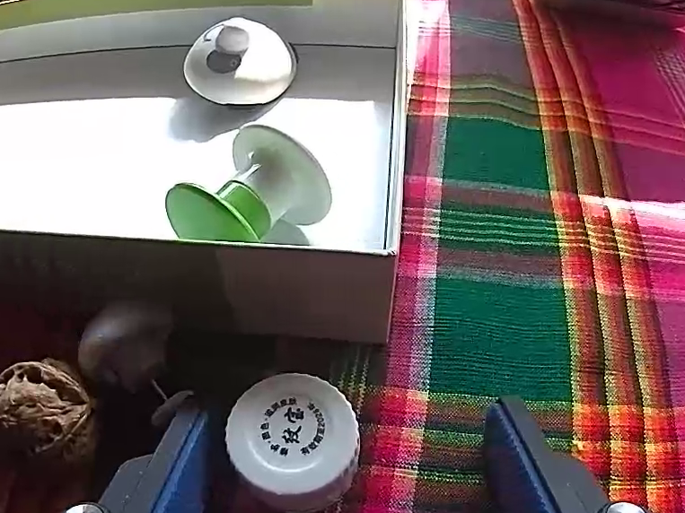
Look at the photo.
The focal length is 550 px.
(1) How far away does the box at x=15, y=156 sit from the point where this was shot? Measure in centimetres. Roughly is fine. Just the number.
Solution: 19
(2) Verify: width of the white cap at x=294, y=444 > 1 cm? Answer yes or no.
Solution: Yes.
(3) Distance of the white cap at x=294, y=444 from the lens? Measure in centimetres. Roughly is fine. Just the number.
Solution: 10
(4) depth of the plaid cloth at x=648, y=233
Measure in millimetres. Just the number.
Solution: 163
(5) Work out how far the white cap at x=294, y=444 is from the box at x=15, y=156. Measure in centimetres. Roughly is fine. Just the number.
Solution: 17
